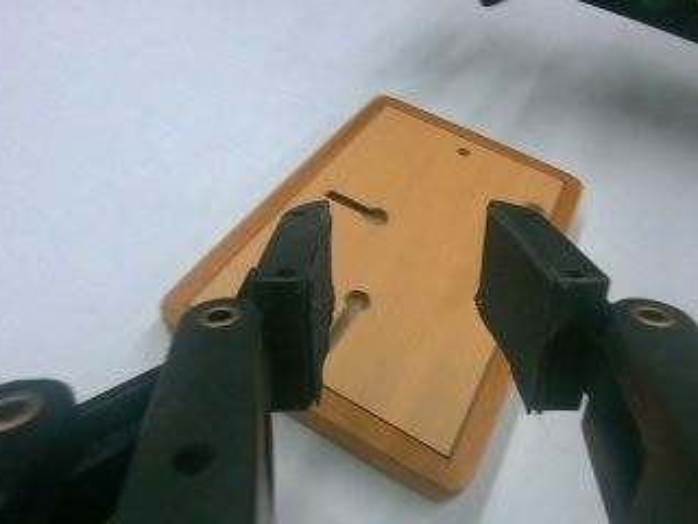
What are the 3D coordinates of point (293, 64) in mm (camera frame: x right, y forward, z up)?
(-37, 318, 132)

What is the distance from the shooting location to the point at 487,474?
16.2 cm

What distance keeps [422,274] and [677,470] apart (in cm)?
14.4

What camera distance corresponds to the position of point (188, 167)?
0.24 metres

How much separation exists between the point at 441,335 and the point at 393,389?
0.03 meters

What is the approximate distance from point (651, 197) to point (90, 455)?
0.984 ft

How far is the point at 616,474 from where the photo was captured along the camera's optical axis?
0.07 meters

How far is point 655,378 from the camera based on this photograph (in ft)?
0.20

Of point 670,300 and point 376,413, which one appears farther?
point 670,300

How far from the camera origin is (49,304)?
187mm

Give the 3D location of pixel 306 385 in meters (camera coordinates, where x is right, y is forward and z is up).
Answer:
(-0.007, 0.085, -0.022)

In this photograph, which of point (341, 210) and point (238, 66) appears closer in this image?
point (341, 210)

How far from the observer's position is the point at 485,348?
0.579 feet

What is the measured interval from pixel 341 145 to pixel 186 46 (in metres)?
0.15

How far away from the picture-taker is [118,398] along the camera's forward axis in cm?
7.2

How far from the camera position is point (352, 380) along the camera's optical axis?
0.538 ft

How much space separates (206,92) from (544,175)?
20.1 cm

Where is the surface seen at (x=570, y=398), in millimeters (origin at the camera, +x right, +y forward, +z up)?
(41, 84, -25)

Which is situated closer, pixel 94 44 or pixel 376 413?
pixel 376 413

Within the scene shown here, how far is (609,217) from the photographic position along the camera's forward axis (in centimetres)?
25.2

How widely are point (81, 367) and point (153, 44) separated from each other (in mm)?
231

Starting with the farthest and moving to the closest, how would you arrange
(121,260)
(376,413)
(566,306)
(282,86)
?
(282,86)
(121,260)
(376,413)
(566,306)

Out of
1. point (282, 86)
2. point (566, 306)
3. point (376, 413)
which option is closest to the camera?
point (566, 306)
